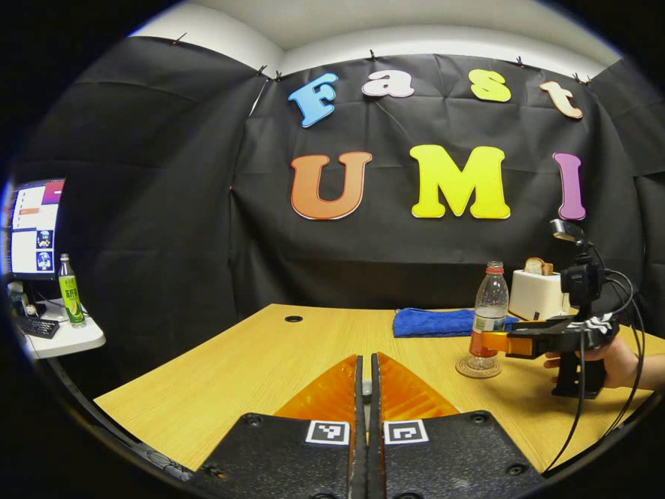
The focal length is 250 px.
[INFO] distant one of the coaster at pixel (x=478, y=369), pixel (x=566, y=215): pixel (x=566, y=215)
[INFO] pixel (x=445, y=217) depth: 27.0 inches
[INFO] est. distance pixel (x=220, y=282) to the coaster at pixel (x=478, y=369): 33.9 inches
